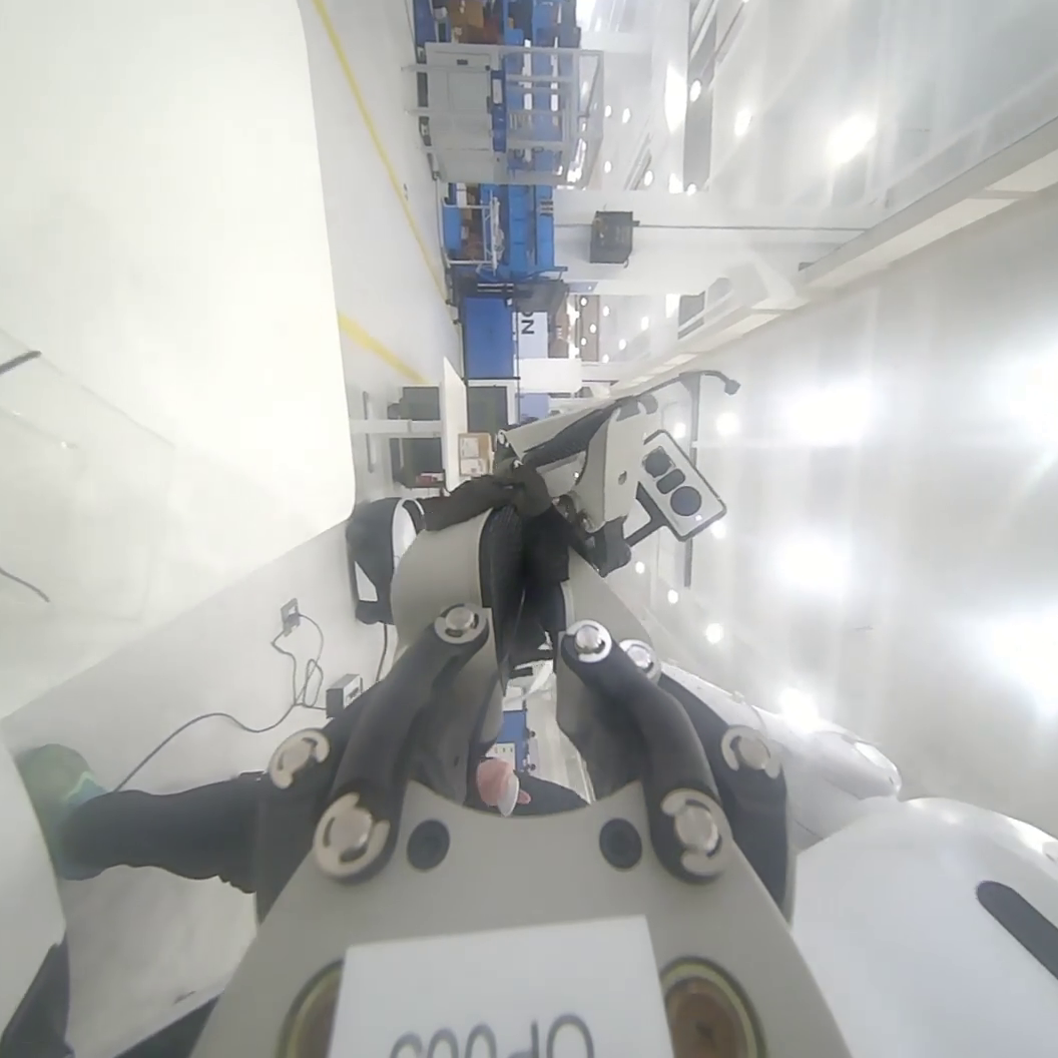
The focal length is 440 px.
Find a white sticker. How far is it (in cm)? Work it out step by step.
Position in the image: (536, 990)
Endpoints: (341, 987), (659, 987)
Apparent size = 659 - 341 = 318 px
True size ≈ 3.4 cm
Depth = focal length · true size / apparent size = 440 · 3.4 / 318 = 4.7 cm
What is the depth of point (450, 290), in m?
5.796
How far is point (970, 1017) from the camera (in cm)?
23.7
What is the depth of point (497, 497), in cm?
12.2
